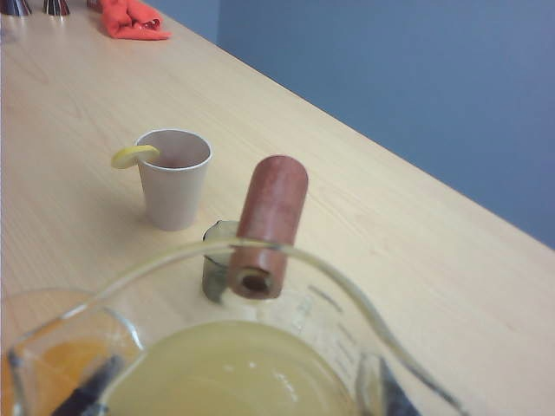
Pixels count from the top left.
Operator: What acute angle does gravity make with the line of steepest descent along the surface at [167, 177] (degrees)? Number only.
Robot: 9
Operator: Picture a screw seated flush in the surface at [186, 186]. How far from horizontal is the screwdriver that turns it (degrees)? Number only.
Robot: 8
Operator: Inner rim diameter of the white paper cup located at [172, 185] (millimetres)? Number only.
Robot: 68
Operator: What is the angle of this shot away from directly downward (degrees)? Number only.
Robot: 50
